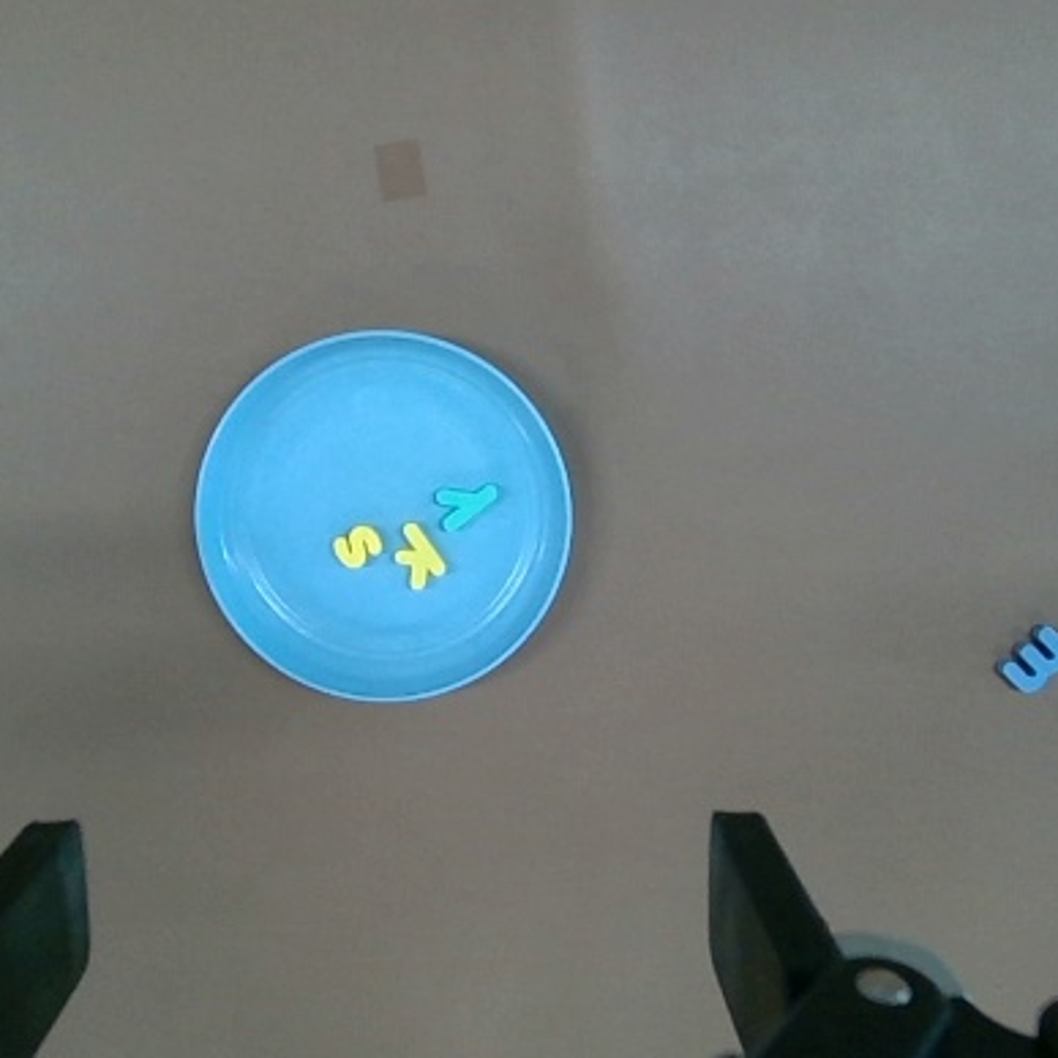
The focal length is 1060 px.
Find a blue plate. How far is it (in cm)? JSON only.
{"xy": [336, 451], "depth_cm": 57.0}
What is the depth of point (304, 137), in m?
0.559
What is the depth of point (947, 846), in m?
0.595
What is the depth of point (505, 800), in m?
0.594
